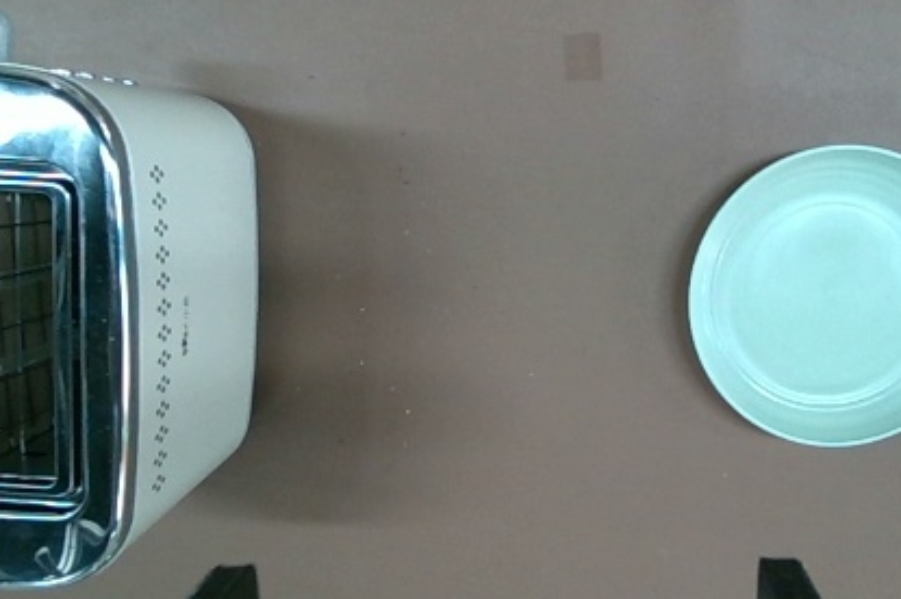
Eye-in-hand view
Prompt: On which side of the toaster, left or right as the camera sees it, should a brace go so it doesn't tip when the gripper pulls it sideways?
Options: right | left
Response: right

Prompt: On which side of the toaster, left or right as the camera sees it, should a brace go so it doesn't tip when the gripper pulls it sideways?
Options: right | left
Response: right

Prompt: Pushing it away from the image centre, which direction does the mint-green plate at (843, 276) go: left or right?
Options: left | right
Response: right

